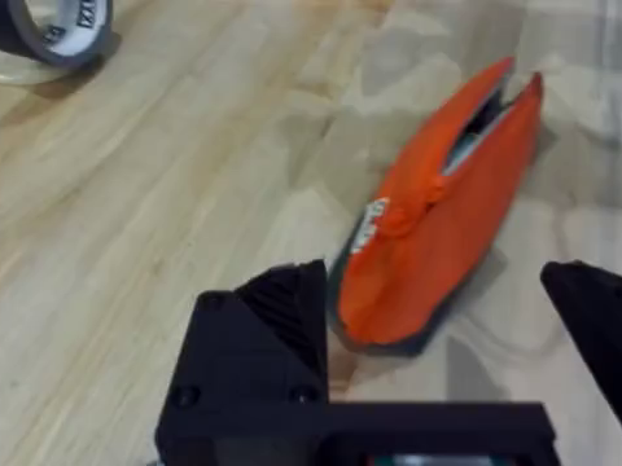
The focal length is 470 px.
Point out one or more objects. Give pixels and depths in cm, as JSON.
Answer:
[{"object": "bag", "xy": [437, 220], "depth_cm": 25.2}]

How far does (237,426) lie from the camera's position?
9.9 centimetres

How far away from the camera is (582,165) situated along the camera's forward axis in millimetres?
396

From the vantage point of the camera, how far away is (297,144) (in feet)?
1.248

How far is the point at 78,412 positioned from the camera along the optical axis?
0.265 meters

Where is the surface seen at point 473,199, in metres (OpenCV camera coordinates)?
(0.097, -0.020, 0.278)

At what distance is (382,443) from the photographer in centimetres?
9.2

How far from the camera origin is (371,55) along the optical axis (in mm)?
449

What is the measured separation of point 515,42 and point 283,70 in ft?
0.812

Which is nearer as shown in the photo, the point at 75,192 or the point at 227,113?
the point at 75,192

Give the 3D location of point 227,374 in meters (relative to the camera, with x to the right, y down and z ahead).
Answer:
(-0.020, 0.034, 0.113)

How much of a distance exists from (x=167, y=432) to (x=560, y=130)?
0.429 meters

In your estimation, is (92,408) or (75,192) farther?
(75,192)

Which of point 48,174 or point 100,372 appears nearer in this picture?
point 100,372

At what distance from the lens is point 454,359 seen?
297 mm

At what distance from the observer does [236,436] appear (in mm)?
96

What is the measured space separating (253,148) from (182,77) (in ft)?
0.325
